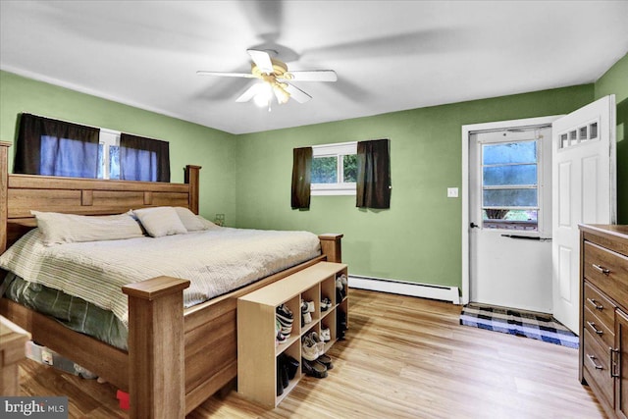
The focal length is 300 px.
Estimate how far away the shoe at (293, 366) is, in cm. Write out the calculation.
Opposite edges: (285, 354), (290, 379)
True size across the line of sight ~ 17.2 cm
Apparent size = sqrt((290 - 285)**2 + (379 - 354)**2) = 25 px
Distance from the camera = focal length * true size / apparent size = 300 * 17.2 / 25 = 206.4 cm
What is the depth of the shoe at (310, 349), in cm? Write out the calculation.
Opposite edges: (310, 334), (310, 361)
True size across the line of sight ~ 19.3 cm
Apparent size = 361 - 334 = 27 px
Distance from the camera = focal length * true size / apparent size = 300 * 19.3 / 27 = 214.4 cm
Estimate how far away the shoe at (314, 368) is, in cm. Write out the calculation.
Opposite edges: (302, 367), (327, 370)
True size across the line of sight ~ 17.7 cm
Apparent size = sqrt((327 - 302)**2 + (370 - 367)**2) = 25 px
Distance from the camera = focal length * true size / apparent size = 300 * 17.7 / 25 = 212.4 cm
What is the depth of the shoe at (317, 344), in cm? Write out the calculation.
Opposite edges: (314, 331), (323, 354)
True size across the line of sight ~ 18.7 cm
Apparent size = sqrt((323 - 314)**2 + (354 - 331)**2) = 25 px
Distance from the camera = focal length * true size / apparent size = 300 * 18.7 / 25 = 224.4 cm
